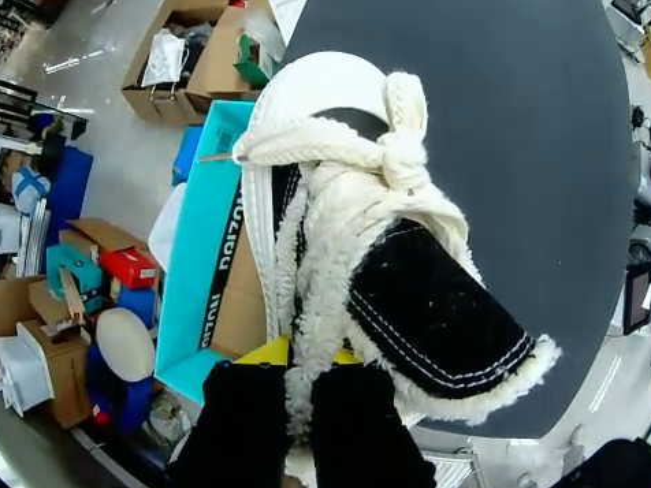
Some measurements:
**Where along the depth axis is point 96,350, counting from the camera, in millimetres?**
1017 millimetres

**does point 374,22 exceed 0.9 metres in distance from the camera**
nope

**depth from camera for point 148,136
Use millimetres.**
1333 millimetres

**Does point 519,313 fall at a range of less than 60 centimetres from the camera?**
yep

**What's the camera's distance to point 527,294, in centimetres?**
34.8 centimetres

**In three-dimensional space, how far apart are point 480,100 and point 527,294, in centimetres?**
29.3 centimetres

